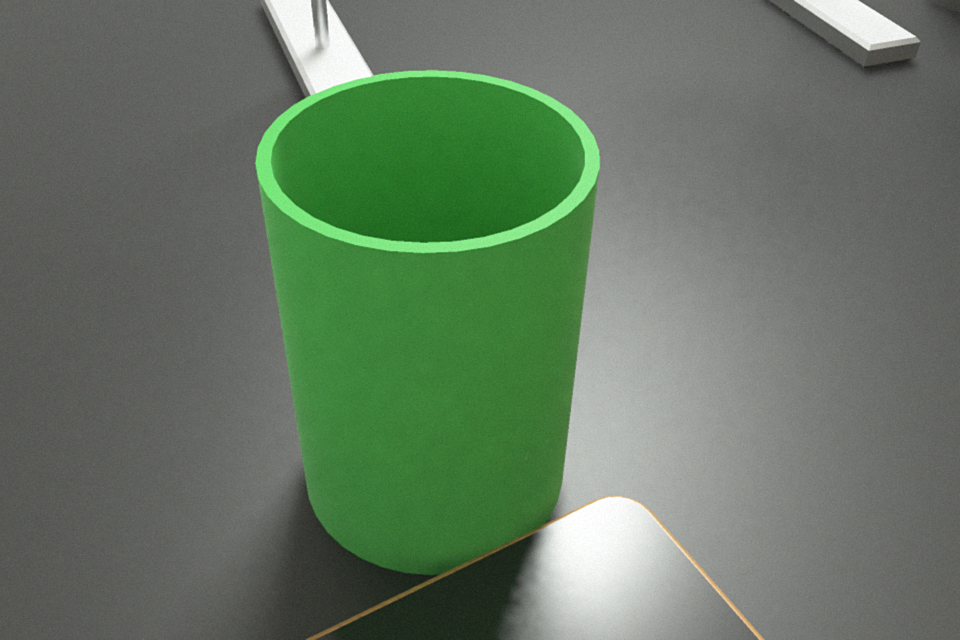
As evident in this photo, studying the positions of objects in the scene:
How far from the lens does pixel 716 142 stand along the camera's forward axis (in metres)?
0.40

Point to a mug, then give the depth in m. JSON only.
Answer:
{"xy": [436, 327], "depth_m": 0.186}

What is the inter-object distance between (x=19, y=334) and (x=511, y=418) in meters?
0.18

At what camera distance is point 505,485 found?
8.86 inches

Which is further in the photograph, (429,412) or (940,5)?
(940,5)

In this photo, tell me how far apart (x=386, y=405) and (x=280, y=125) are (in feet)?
0.21

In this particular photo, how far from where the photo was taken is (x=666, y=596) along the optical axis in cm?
22.8

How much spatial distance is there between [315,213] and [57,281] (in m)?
0.14

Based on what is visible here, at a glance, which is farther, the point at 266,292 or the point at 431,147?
the point at 266,292

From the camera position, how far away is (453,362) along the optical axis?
0.632 ft

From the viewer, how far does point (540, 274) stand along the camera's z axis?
0.19 meters

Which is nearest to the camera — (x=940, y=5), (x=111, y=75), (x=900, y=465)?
(x=900, y=465)

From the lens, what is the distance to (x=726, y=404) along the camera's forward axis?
0.29 metres

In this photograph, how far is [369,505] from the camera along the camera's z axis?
227mm

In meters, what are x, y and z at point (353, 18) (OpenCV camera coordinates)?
(-0.065, -0.154, 0.488)

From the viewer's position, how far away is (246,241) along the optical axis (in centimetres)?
34.4

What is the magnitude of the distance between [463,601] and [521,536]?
0.02 meters

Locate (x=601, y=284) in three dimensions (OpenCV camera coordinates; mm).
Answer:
(42, -12, 330)
